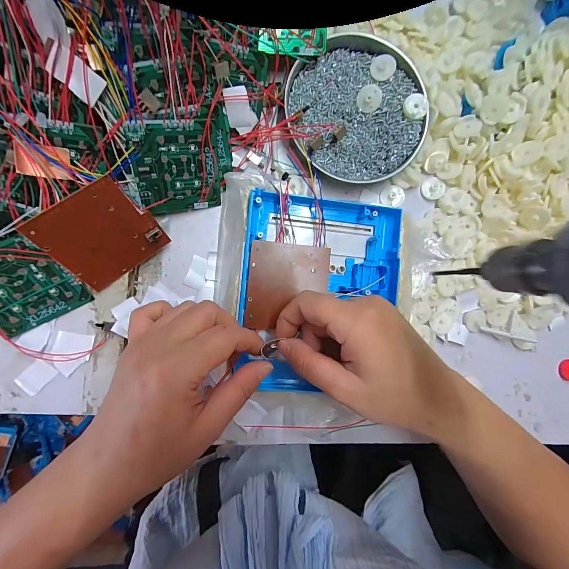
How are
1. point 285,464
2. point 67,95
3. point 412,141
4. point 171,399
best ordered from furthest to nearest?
point 285,464
point 412,141
point 67,95
point 171,399

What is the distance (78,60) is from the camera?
18.1 cm

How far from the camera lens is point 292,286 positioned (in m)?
0.250

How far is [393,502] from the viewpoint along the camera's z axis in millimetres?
320

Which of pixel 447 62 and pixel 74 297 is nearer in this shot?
pixel 74 297

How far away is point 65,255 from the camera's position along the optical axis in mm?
218

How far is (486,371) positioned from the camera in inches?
12.25

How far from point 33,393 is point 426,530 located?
0.441 metres

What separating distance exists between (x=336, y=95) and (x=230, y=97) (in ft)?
0.361

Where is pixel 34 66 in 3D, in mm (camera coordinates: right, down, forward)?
(-158, -138, 186)

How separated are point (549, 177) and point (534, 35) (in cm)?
13.8

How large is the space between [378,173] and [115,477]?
1.025 feet

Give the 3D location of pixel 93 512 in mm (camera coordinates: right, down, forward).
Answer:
(-103, 122, 158)

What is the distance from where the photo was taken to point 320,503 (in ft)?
0.822

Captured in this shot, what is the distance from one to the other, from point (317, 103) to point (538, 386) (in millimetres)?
375

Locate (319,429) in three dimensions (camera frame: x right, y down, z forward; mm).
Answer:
(28, 118, 240)

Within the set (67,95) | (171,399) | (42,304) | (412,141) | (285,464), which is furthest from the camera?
(285,464)

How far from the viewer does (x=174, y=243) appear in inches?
10.85

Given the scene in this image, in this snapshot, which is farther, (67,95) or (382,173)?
(382,173)

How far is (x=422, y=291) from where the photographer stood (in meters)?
0.295

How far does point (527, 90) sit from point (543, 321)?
0.230 metres

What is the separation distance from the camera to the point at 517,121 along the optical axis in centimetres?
27.7
